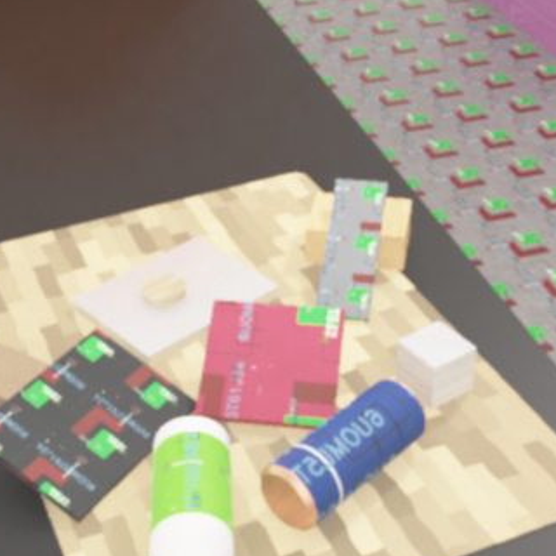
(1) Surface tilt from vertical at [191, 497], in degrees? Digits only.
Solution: 86
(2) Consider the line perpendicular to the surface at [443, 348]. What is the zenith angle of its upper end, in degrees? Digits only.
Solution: 0
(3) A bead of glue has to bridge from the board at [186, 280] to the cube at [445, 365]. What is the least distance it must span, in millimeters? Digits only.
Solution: 156
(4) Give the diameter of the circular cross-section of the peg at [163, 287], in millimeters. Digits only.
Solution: 42
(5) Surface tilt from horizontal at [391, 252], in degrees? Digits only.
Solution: 90
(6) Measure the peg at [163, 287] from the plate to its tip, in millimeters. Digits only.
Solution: 6
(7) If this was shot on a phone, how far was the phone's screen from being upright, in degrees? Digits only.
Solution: 35
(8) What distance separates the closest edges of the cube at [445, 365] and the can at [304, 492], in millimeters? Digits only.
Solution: 37
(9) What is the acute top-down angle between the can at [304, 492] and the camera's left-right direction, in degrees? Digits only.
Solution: 47
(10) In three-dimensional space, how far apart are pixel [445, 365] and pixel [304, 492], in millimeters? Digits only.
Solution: 180
